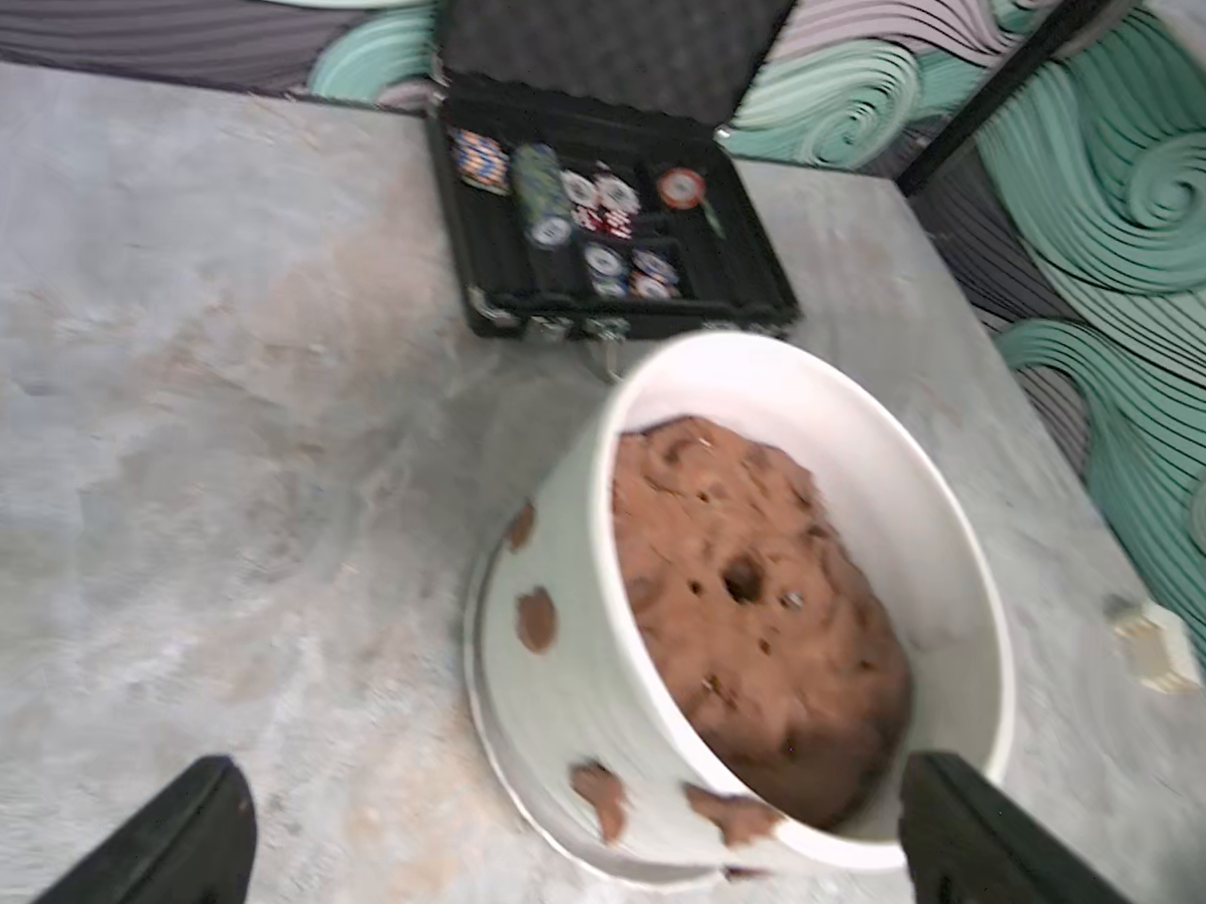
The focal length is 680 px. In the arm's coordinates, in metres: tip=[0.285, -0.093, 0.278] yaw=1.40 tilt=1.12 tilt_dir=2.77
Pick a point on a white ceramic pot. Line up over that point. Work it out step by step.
White ceramic pot: pixel (572, 704)
Where the gripper would land: (352, 865)
Offset right in the image: about 0.059 m
Offset up in the image: about 0.046 m
Image right, in the arm's axes = (cos(yaw), sin(yaw)) = (cos(1.40), sin(1.40)) = (0.170, 0.985)
Image up, in the arm's axes = (-sin(yaw), cos(yaw)) = (-0.985, 0.170)
Move = offset right * image right + offset up * image up = 0.059 * (0.170, 0.985) + 0.046 * (-0.985, 0.170) = (-0.035, 0.066) m
New position = tip + move = (0.285, -0.093) + (-0.035, 0.066) = (0.250, -0.027) m
Distance to move = sqrt((-0.035)^2 + 0.066^2) = 0.075 m
Lined up before moving (within 0.02 m)? 0.075 >= 0.02, so no
